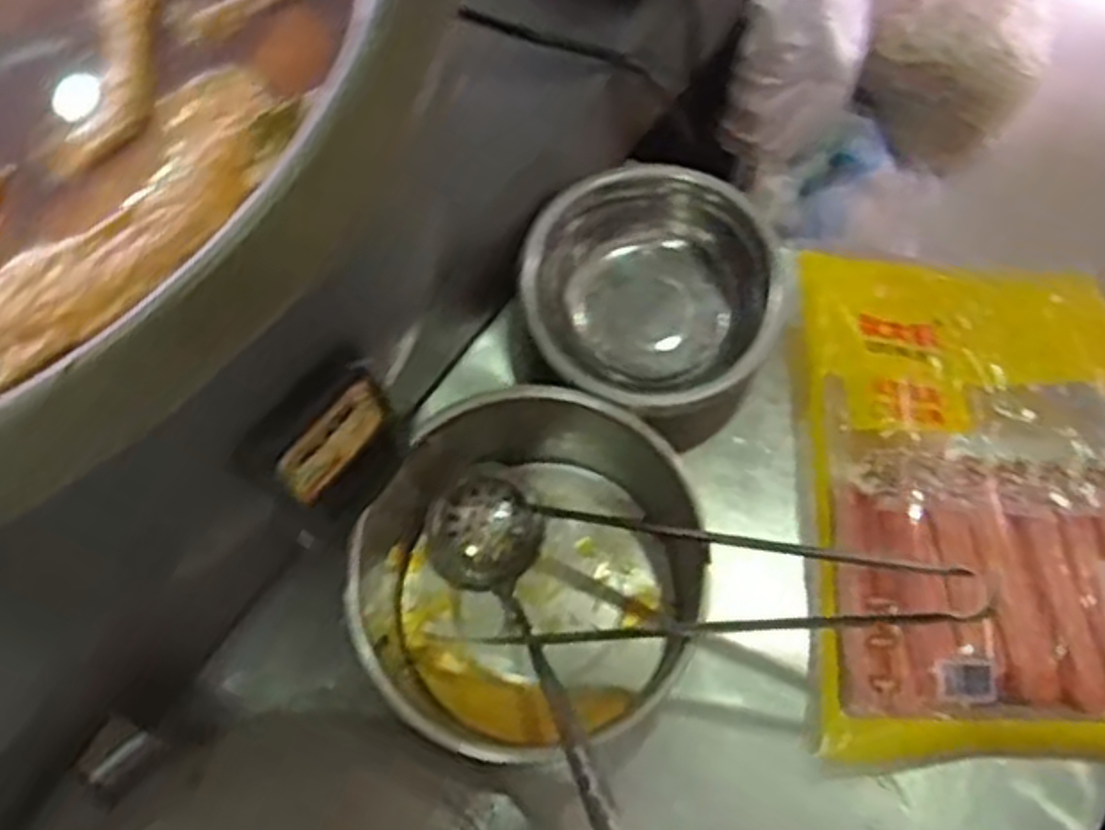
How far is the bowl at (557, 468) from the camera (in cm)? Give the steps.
Endpoints: (527, 386), (527, 766)
Real size ~ 22.5 cm
Apparent size = 766 - 386 = 380 px
Focal length ~ 1060 px
Depth = focal length * real size / apparent size = 1060 * 22.5 / 380 = 62.8 cm
